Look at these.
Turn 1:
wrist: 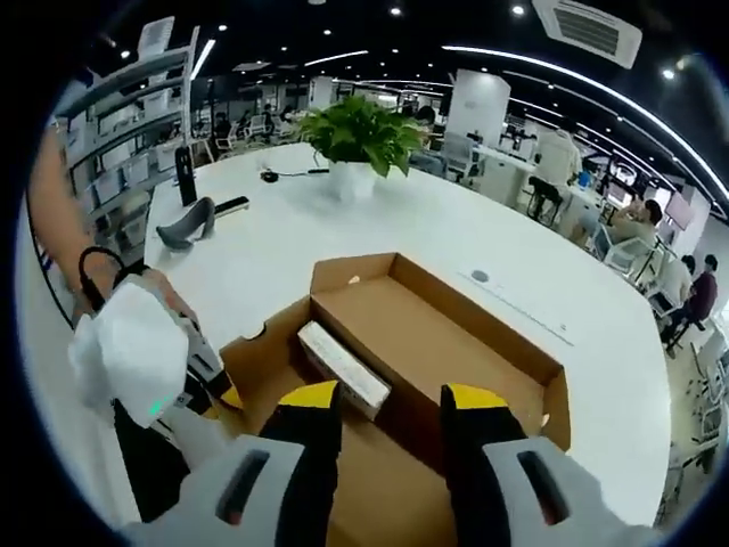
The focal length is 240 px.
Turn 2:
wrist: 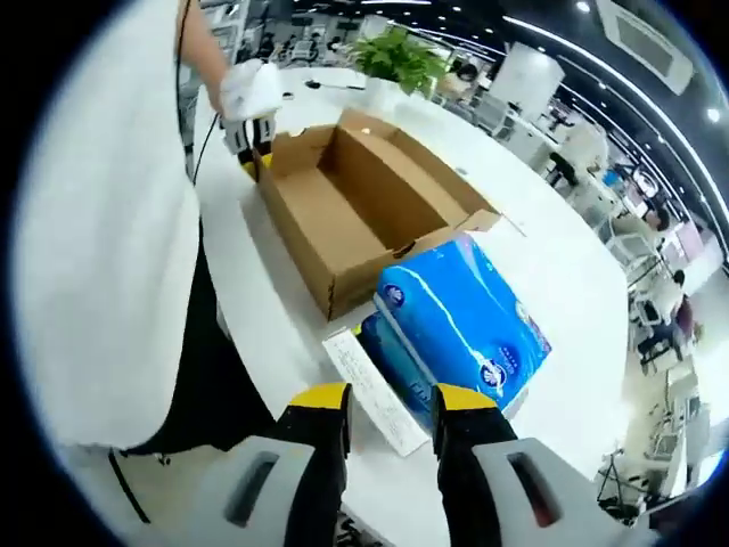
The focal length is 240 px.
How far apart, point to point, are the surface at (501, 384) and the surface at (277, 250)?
297 mm.
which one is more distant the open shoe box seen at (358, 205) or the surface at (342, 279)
The open shoe box seen at (358, 205).
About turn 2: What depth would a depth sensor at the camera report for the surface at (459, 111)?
2246 mm.
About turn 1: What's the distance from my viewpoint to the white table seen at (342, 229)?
558 mm.
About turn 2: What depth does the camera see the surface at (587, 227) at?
735 mm.
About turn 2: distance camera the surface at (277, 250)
300 mm.
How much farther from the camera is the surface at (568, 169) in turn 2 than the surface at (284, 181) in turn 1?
901 mm.
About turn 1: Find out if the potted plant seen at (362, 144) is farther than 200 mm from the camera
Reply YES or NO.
YES.
